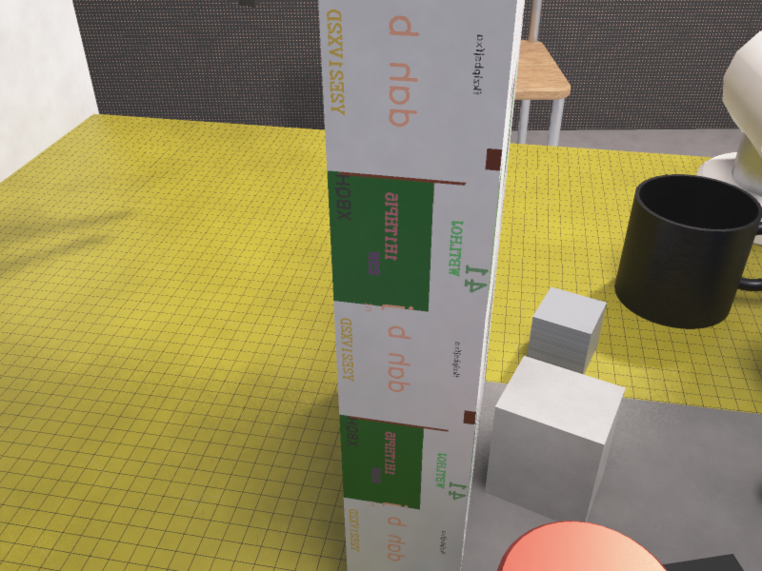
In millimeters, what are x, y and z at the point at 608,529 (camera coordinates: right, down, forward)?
(90, 97, 288)

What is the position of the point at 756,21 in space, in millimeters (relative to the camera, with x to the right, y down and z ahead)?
(1304, -917, 2512)

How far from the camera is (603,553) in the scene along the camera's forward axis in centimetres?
27.9

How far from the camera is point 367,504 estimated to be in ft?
1.097

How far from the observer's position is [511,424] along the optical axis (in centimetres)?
38.7

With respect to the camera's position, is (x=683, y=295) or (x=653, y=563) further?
(x=683, y=295)

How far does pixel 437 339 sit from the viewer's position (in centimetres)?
27.1

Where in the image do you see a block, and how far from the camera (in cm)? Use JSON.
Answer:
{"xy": [551, 440], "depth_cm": 37.9}

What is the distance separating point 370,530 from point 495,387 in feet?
0.595

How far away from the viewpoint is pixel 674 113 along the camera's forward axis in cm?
270.1

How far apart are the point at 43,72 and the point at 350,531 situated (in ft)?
2.273

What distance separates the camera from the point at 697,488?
0.427 metres

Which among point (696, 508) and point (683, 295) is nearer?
point (696, 508)

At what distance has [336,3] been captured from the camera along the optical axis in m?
0.208

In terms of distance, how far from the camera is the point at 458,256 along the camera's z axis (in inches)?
9.79

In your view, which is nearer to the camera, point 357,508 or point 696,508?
point 357,508

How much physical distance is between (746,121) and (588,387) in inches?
14.84

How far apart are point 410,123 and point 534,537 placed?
6.68 inches
